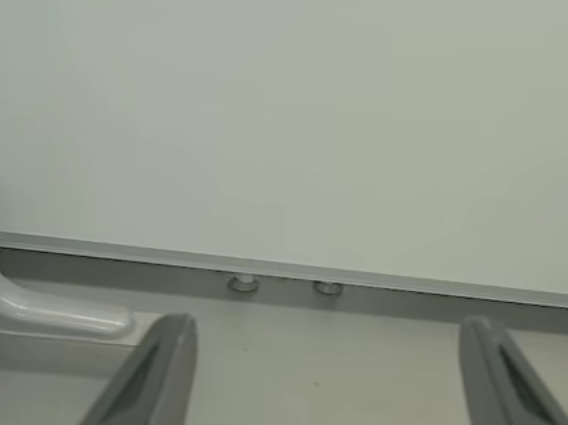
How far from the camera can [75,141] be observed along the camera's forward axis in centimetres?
66.6

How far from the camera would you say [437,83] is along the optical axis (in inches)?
24.99

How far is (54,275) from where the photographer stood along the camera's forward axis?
799 mm

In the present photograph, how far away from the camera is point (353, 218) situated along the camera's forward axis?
714mm

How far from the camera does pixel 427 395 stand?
27.94 inches

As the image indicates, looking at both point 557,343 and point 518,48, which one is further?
point 557,343

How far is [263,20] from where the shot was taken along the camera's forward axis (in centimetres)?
60.6

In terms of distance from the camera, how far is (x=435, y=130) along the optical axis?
25.98 inches

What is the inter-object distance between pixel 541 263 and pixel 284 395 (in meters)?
0.333

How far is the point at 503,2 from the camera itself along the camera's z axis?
1.958 ft

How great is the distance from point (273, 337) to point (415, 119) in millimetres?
293

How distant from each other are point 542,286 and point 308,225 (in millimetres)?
293

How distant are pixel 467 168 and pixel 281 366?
291mm

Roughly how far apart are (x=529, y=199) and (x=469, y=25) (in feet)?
0.671

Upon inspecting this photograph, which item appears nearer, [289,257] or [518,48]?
[518,48]

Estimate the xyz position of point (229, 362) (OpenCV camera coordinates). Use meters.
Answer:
(-0.058, 0.165, 0.718)

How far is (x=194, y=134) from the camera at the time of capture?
663 millimetres

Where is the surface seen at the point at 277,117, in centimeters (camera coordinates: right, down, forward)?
(-0.4, -9.1, 65.2)

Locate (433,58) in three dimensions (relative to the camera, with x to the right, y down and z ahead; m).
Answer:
(0.140, -0.141, 0.624)

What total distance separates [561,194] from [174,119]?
0.410 metres
